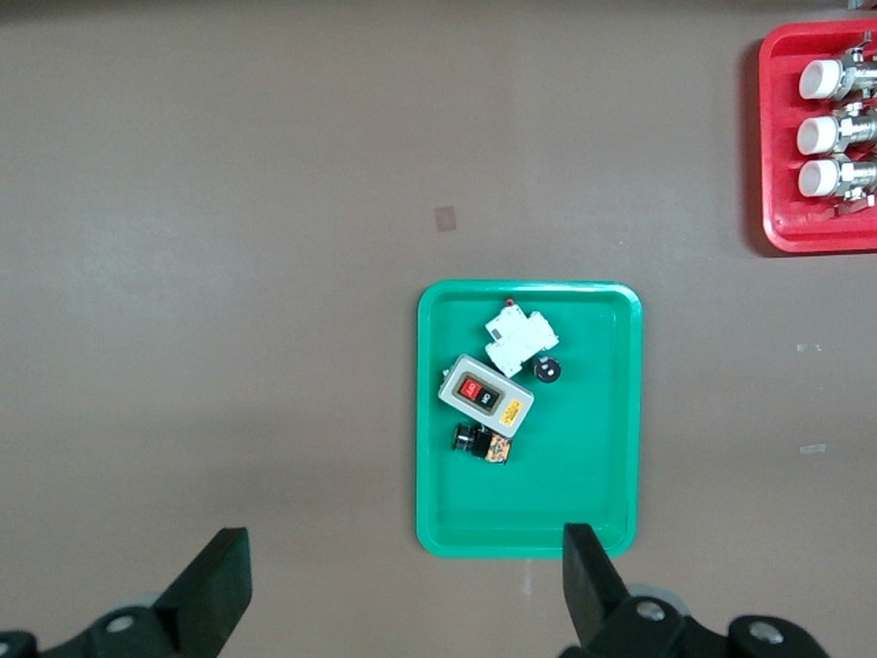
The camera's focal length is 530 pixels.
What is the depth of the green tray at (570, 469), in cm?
63.6
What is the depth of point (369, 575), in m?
0.66
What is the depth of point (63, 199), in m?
0.64
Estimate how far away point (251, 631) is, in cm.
66.5
